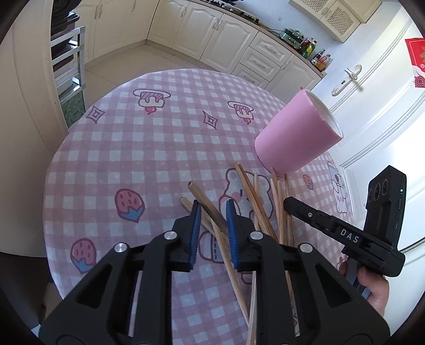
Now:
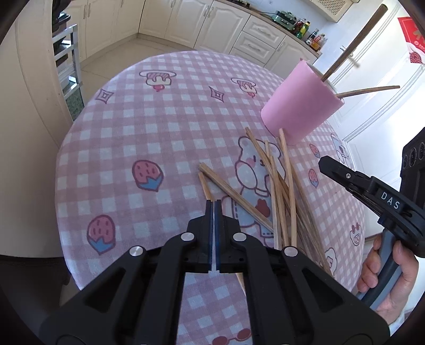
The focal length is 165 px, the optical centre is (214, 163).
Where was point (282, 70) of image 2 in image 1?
[285, 89]
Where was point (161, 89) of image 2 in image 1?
[152, 112]
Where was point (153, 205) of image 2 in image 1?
[132, 235]
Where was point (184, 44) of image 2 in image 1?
[191, 55]
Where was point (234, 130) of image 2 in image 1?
[223, 161]
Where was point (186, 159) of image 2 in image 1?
[169, 191]
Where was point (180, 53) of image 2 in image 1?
[178, 70]
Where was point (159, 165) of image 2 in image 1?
[141, 196]
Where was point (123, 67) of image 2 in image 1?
[128, 73]
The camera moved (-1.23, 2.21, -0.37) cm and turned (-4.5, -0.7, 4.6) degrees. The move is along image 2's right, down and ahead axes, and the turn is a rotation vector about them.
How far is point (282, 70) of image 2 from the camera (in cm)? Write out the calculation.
In image 1: (285, 89)
Lens distortion: too large to triangulate
Depth ≈ 146.8 cm
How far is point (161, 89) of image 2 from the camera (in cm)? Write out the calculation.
In image 1: (152, 112)
Lens distortion: too large to triangulate
Depth ≈ 18.8 cm
